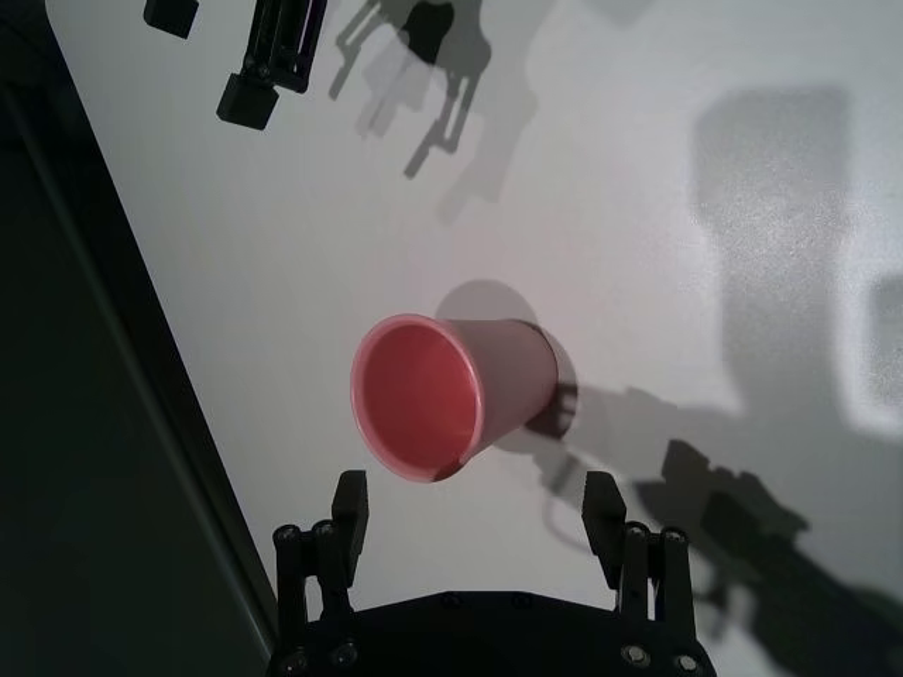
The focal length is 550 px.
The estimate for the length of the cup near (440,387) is 9 centimetres.
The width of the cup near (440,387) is 6 centimetres.
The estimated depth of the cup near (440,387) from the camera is 28 centimetres.
